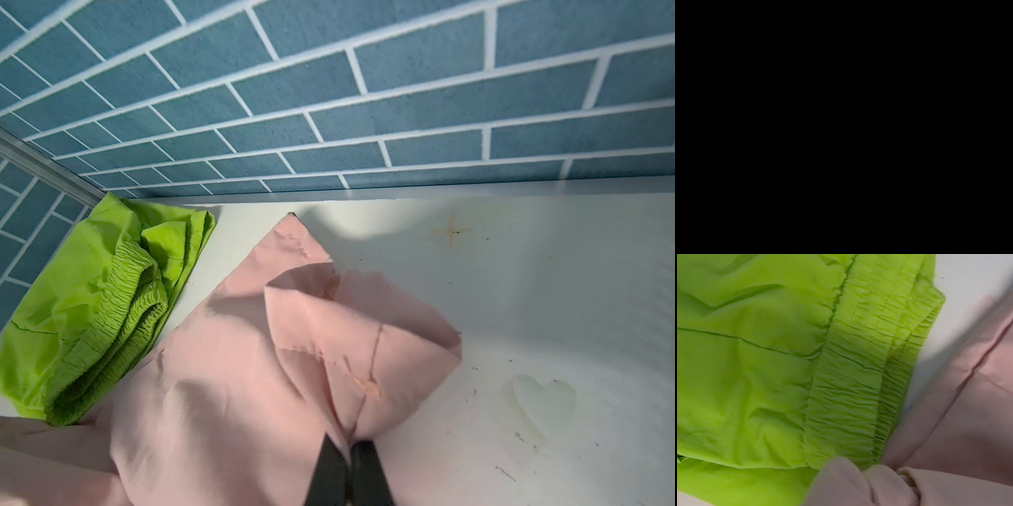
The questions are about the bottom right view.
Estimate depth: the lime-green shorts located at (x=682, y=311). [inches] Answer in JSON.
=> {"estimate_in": 8.0}
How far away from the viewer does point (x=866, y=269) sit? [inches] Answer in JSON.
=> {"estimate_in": 9.1}
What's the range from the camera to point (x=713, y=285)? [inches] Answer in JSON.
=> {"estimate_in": 8.4}
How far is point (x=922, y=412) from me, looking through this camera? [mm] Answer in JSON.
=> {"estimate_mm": 231}
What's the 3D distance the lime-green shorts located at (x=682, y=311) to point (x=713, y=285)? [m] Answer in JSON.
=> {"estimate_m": 0.025}
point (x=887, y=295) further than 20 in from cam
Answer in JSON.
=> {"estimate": false}
